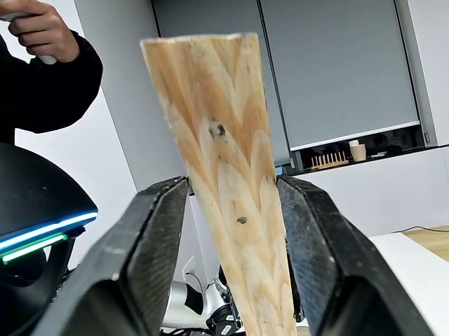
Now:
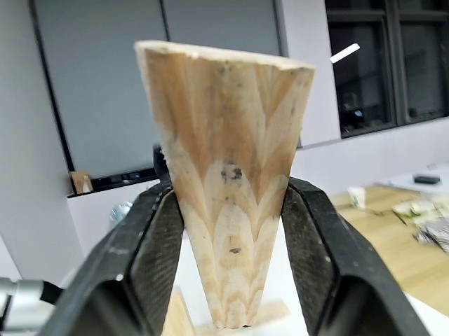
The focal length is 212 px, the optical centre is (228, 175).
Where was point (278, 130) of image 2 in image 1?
moved
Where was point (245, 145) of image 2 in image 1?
moved
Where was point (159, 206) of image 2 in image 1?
on the gripper
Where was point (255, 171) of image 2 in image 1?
moved
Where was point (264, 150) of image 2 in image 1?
moved
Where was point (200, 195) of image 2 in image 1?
moved
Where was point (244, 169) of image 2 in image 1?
moved
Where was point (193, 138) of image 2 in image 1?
moved
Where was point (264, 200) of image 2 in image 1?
moved
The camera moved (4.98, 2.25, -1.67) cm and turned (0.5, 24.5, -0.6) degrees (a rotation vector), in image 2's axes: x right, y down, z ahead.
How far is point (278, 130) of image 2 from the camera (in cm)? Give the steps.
Match in image 1: it moved, so can't triangulate
Depth ~ 6.5 cm
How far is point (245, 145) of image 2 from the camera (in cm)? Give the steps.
Match in image 1: it moved, so can't triangulate
Depth ~ 6.3 cm
